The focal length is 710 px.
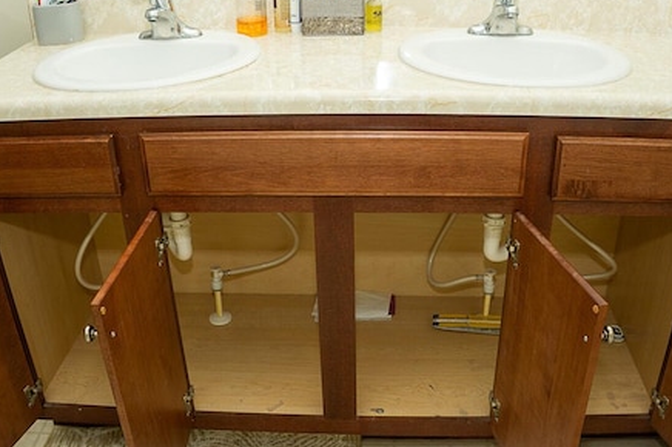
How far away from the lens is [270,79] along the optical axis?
1307mm

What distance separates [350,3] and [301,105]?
43 centimetres

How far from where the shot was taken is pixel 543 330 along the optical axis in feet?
3.90

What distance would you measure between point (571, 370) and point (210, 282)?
1163 millimetres

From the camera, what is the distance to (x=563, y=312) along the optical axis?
3.64 feet

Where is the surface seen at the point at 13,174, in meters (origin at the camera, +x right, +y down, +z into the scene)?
(-0.59, -0.09, 1.33)

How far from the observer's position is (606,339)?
1146 mm

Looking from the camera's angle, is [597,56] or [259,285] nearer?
[597,56]

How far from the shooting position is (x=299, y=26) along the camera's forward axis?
1.61m

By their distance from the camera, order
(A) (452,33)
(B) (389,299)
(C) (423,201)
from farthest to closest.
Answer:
(B) (389,299), (A) (452,33), (C) (423,201)

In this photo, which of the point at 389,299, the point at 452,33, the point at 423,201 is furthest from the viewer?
the point at 389,299

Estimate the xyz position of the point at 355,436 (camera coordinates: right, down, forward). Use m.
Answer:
(0.04, 0.49, 1.62)

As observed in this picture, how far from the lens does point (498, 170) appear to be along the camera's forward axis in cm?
125

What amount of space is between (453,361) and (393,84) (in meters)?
0.74

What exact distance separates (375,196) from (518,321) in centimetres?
35

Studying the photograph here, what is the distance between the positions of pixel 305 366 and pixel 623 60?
0.97 metres

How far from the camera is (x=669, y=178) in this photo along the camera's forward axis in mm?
1236

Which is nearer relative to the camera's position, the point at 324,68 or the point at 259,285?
the point at 324,68

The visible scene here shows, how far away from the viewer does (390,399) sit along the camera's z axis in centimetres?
156

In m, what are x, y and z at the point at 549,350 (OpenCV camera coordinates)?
(0.36, 0.21, 1.17)

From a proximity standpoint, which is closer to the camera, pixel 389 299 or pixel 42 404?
pixel 42 404

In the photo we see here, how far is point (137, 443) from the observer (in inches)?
47.2

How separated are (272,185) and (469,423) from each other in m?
0.67
